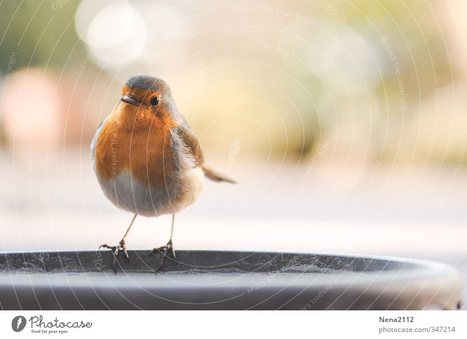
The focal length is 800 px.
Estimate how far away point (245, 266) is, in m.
0.475
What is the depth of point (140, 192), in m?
0.523
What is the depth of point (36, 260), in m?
0.451
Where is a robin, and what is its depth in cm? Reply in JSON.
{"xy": [149, 157], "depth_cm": 52.4}
